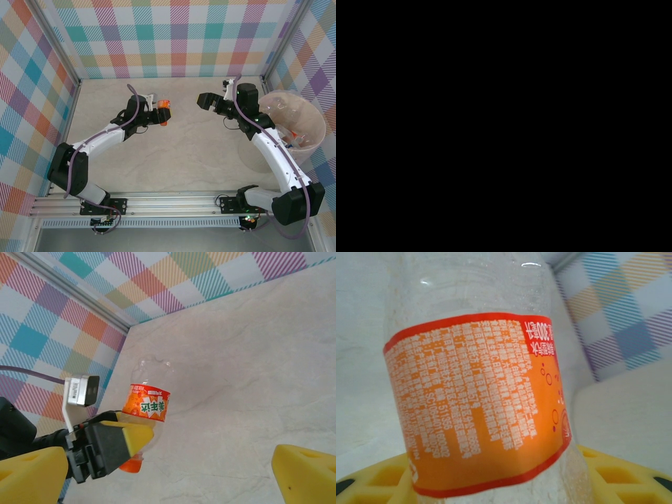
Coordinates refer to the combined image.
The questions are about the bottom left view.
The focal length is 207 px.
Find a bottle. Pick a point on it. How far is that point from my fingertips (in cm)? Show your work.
Where the fingertips would meet: at (168, 456), depth ≈ 9.3 cm
Bottle: at (148, 401), depth ≈ 25.8 cm
Ahead = object depth − fingertip depth = 25.8 − 9.3 = 16.5 cm
Right of the fingertips ≈ -2.3 cm
Down from the fingertips ≈ -0.6 cm
Straight-line distance = √(ahead² + right² + down²) = √(16.5² + (-2.3)² + (-0.6)²) = 16.7 cm
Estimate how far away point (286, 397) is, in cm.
35.2
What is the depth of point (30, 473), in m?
0.070
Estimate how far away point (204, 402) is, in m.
0.464
